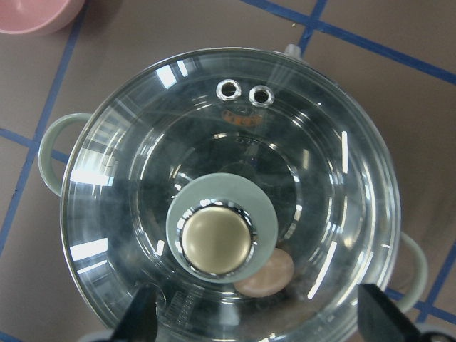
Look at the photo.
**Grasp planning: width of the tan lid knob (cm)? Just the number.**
3.6

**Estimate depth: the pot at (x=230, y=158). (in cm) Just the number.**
31.8

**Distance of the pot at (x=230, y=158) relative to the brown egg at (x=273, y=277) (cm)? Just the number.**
11.6

